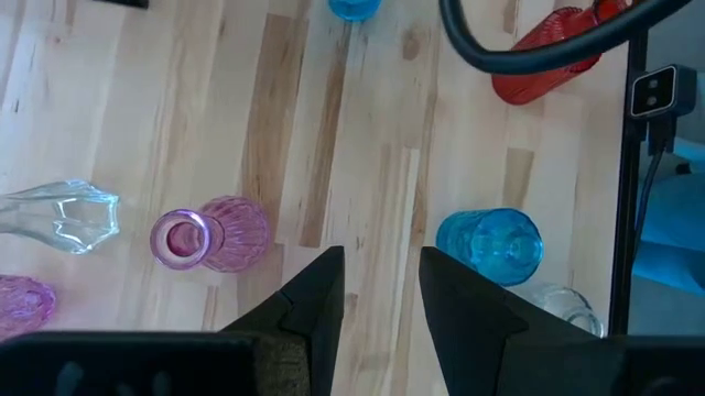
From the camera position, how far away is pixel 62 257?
325mm

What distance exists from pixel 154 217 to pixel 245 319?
322mm

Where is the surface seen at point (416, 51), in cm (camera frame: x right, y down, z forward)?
(6.6, -15.9, 37.6)

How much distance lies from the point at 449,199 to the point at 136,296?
1.043 feet

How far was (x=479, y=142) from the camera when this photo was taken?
14.81 inches

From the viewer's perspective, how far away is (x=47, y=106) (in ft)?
1.092

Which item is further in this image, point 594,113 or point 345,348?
point 594,113

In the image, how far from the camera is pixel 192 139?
1.133 ft

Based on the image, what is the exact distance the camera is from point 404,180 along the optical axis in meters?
0.365

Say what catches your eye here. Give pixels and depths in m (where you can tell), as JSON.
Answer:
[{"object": "pink vase", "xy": [209, 233], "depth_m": 0.202}, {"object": "clear vase", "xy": [61, 215]}]

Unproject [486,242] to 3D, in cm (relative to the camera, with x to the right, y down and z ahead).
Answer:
(10.3, 3.3, 28.0)

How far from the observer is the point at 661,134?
363 mm

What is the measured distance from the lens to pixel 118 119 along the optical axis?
33.9 cm

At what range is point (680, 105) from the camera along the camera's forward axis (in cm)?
34.5

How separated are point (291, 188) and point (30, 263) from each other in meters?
0.246

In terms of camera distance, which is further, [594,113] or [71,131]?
[594,113]

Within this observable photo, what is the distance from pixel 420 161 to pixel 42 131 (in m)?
0.363

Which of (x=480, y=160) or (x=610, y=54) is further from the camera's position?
(x=610, y=54)
